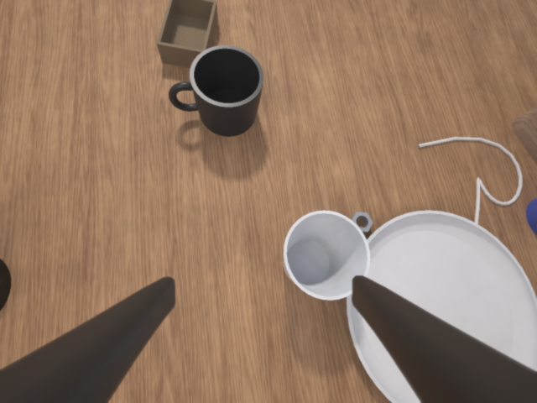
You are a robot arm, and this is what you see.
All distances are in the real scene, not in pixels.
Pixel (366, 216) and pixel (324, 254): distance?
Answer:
Approx. 7.6 cm.
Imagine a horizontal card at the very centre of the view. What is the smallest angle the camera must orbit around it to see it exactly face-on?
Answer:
Approx. 18 deg.
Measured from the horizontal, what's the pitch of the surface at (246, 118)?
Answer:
Approx. 87 deg.
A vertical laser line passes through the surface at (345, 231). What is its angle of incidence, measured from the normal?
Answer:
Approx. 81 deg.
